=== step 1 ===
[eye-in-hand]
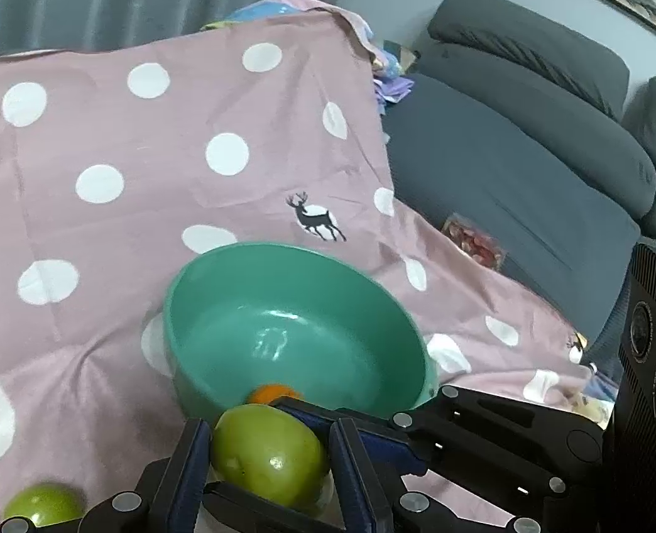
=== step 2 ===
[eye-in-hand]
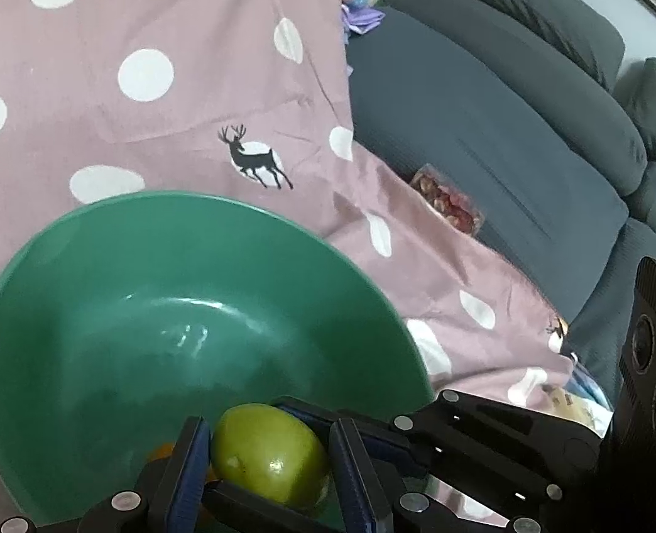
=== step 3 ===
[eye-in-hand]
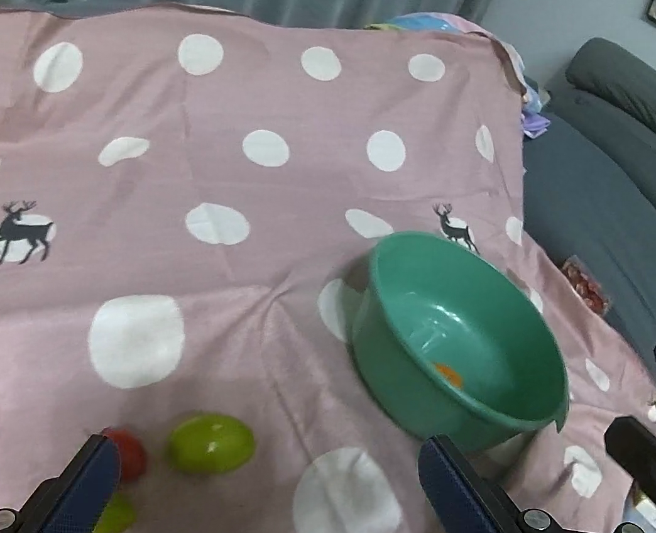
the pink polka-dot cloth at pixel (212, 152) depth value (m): 0.480
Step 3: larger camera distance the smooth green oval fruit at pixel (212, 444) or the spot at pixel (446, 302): spot at pixel (446, 302)
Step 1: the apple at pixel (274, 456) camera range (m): 0.101
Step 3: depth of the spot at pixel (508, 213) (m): 0.682
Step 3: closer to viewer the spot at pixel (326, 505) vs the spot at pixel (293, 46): spot at pixel (326, 505)
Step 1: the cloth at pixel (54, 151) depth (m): 0.422
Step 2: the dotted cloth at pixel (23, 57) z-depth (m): 0.280
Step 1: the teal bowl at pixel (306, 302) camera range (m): 0.375
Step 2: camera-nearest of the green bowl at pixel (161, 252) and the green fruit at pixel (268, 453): green fruit
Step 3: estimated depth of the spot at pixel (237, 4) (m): 0.804
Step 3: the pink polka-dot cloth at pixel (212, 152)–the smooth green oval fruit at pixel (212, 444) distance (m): 0.397
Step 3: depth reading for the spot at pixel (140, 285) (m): 0.283
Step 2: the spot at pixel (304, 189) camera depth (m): 0.468
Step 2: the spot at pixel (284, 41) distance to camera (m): 0.446
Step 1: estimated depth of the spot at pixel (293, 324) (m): 0.370
